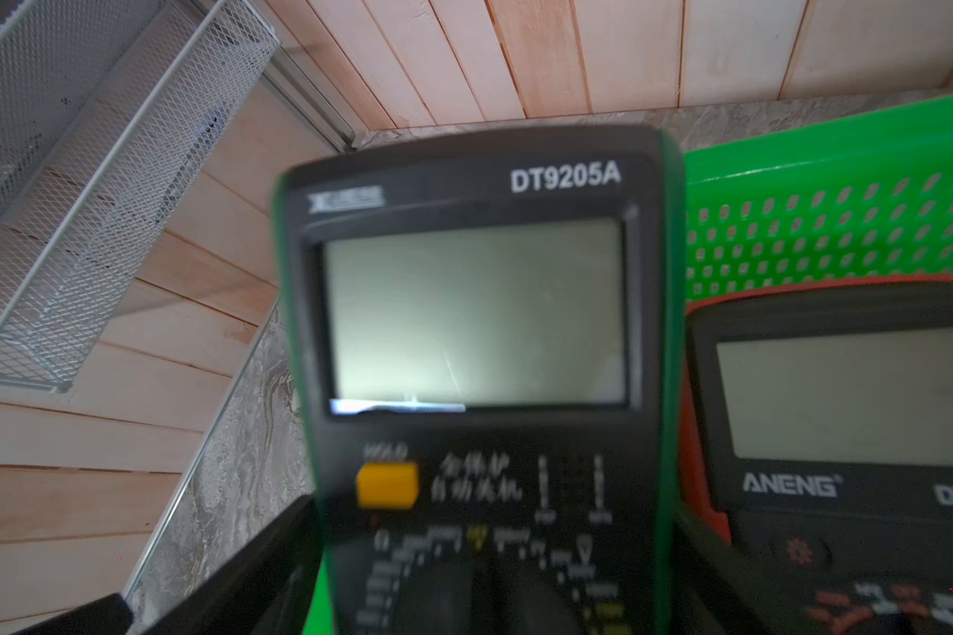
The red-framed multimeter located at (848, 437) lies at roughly 10 centimetres from the camera.
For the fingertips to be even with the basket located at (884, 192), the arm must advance 8 centimetres.
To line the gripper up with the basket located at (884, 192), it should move 15 centimetres to the right and 7 centimetres up.
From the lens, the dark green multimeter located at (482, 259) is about 7 centimetres away.
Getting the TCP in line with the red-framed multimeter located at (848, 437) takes 10 centimetres to the right and 2 centimetres up.
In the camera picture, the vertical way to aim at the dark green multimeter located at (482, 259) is up.
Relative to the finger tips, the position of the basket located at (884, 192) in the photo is higher.
